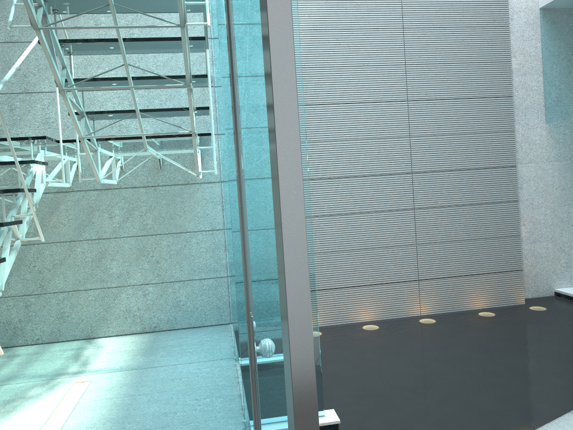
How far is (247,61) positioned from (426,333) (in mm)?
3377

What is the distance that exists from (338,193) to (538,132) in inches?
81.4

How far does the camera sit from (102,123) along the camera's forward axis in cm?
405

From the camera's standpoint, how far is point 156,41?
2.58 metres

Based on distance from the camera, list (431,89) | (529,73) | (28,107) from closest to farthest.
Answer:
1. (28,107)
2. (431,89)
3. (529,73)

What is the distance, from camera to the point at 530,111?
4.65 m

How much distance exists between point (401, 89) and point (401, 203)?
3.20 feet

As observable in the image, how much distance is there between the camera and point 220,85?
8.10ft

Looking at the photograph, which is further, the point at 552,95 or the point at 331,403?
the point at 552,95

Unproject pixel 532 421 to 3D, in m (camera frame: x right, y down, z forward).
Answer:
(1.17, 1.07, 2.36)

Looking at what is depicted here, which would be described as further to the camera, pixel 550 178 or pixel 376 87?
pixel 550 178

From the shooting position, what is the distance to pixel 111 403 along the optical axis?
2.75 meters

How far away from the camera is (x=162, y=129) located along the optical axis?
412 cm

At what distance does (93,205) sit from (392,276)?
2571mm

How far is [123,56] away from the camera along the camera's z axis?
100 inches

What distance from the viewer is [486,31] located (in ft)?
14.3

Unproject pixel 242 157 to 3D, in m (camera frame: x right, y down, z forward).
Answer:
(-0.11, -0.10, 1.22)

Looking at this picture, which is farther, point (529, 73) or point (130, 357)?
point (529, 73)

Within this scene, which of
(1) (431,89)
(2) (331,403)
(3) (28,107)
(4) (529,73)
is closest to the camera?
(2) (331,403)

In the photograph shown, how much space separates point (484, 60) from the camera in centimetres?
438

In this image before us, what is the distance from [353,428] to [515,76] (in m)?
3.63

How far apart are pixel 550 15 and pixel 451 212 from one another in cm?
203

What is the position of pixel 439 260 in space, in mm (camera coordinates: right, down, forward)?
(1334, 542, 4322)
